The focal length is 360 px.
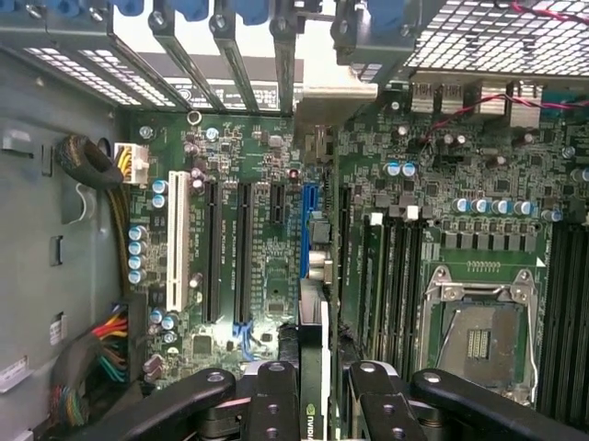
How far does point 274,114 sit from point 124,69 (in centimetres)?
9.4

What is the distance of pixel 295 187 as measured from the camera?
23.0 centimetres

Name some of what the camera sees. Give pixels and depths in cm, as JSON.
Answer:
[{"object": "green motherboard", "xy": [267, 230], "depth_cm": 23.2}, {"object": "graphics card", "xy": [312, 367], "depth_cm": 12.8}]

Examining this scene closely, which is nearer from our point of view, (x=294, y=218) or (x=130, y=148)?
(x=130, y=148)

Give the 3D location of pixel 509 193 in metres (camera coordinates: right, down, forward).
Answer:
(0.140, -0.020, 0.233)

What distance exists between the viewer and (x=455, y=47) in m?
0.163

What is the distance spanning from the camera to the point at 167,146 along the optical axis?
0.227 m

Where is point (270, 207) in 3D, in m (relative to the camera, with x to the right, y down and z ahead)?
(-0.015, -0.011, 0.231)

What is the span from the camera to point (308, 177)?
0.230m

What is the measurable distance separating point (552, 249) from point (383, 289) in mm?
115

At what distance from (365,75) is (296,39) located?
3.8 cm

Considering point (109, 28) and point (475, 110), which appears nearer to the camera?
point (109, 28)

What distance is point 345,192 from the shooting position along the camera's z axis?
0.729 ft

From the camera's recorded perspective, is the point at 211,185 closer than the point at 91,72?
No

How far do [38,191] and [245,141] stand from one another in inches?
4.51

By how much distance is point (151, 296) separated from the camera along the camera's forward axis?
0.751 ft

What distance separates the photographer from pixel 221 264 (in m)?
0.233

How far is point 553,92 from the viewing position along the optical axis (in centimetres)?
21.2
